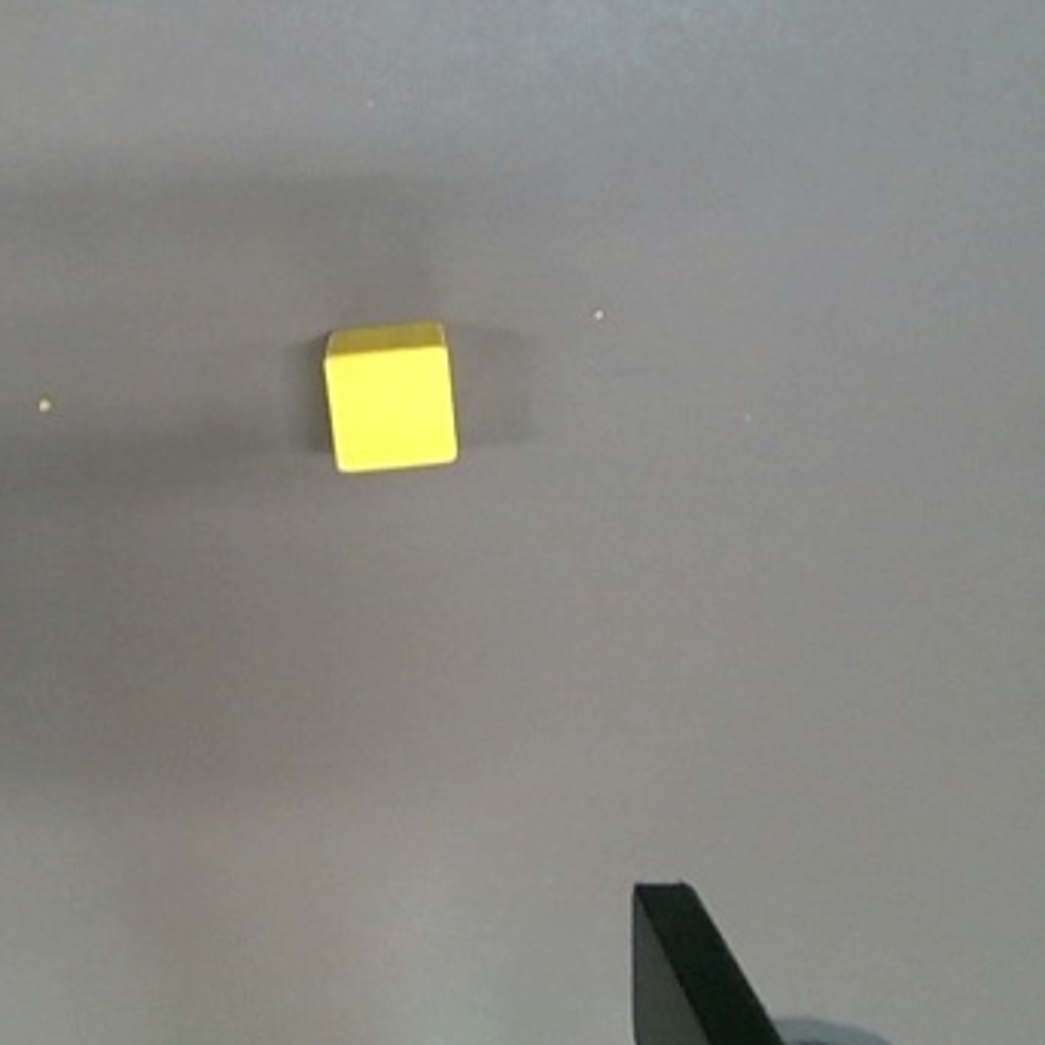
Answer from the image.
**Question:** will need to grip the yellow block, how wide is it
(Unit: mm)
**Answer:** 48

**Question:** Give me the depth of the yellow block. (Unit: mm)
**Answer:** 471

